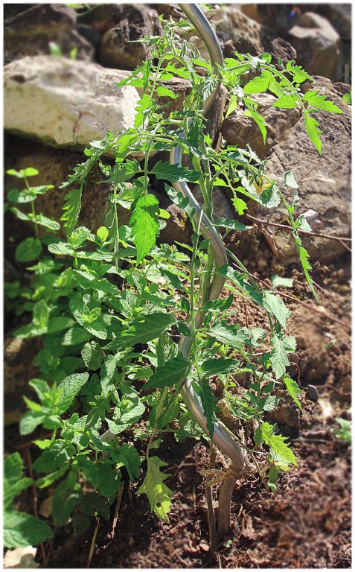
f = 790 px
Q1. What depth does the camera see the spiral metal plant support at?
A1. 1169 mm

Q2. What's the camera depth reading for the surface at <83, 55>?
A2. 1034 mm

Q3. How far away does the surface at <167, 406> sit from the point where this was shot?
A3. 1201 mm

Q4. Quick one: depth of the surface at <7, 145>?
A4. 1059 mm

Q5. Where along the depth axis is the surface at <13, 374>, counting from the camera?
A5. 1071 mm

